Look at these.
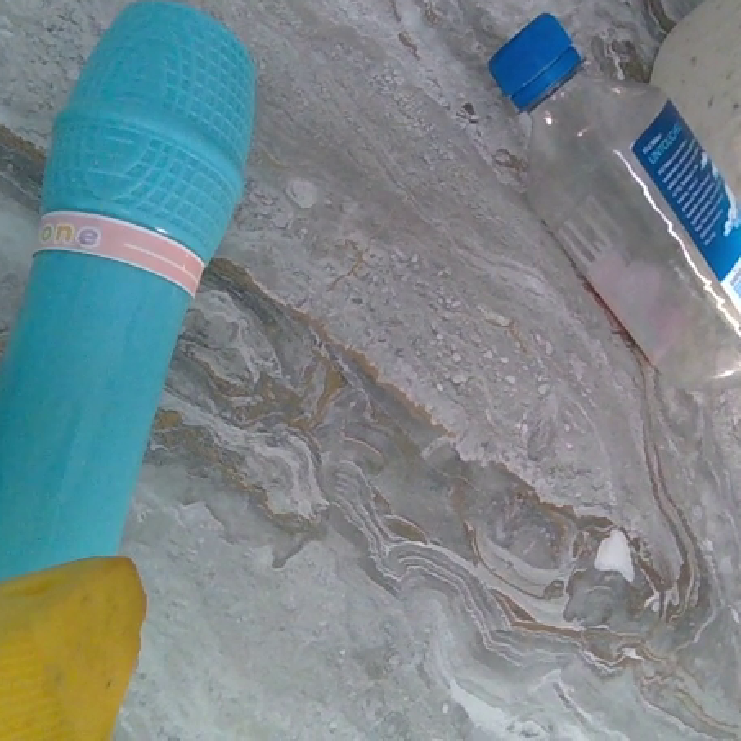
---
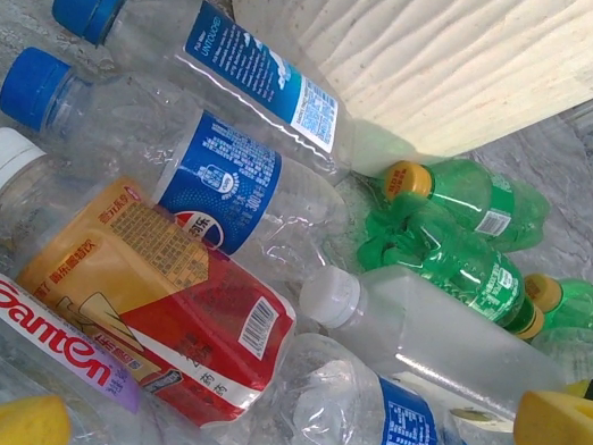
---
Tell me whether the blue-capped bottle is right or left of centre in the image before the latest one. right
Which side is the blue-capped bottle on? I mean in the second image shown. left
